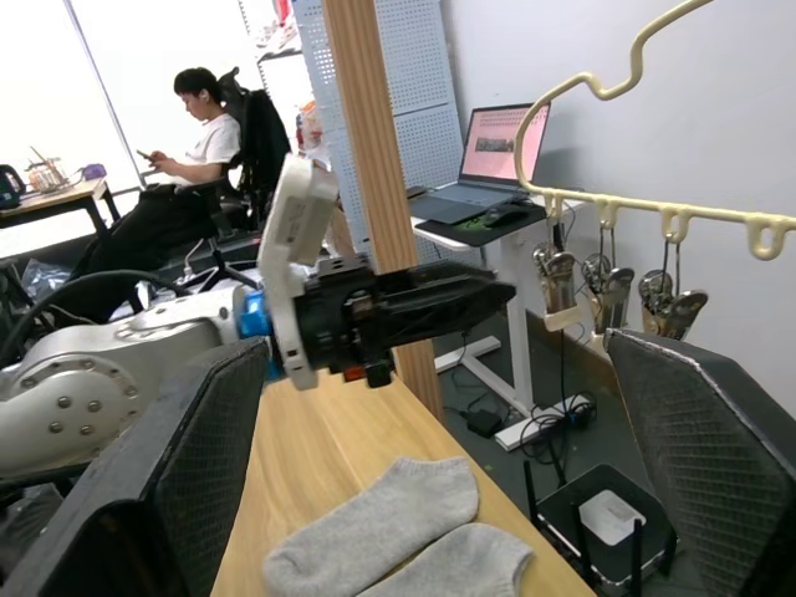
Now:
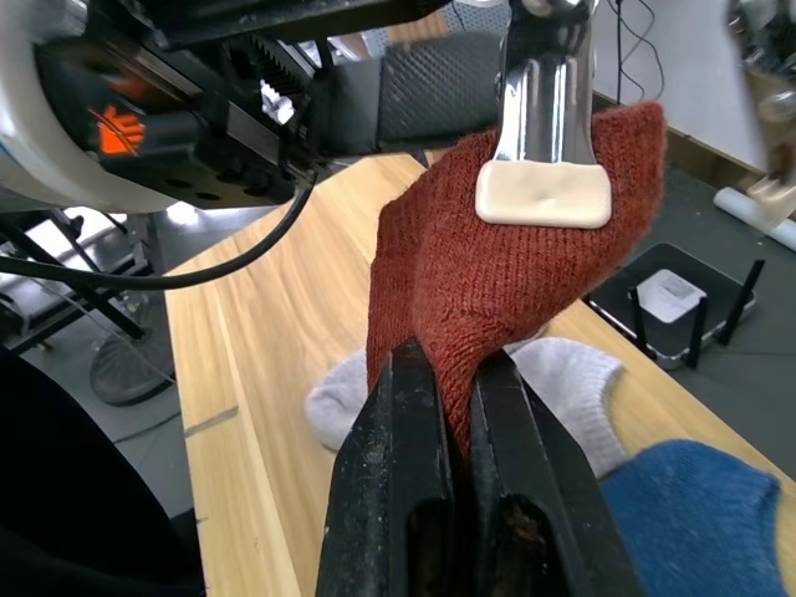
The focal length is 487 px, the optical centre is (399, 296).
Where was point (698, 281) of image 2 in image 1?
[638, 505]
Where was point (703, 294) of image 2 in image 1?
[641, 518]
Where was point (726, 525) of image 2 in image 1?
out of view
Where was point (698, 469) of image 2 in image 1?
out of view
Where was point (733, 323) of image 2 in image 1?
[670, 554]
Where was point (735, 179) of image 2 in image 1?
hidden
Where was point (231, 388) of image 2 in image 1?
hidden
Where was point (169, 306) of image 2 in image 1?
hidden
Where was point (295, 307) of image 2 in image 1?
[266, 476]
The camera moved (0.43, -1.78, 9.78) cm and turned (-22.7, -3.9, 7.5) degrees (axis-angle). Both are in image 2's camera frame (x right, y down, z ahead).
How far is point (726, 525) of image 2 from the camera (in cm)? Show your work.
In image 1: out of view, so can't triangulate
Depth ≈ 21.5 cm
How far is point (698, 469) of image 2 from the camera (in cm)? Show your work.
In image 1: out of view, so can't triangulate
Depth ≈ 23.4 cm
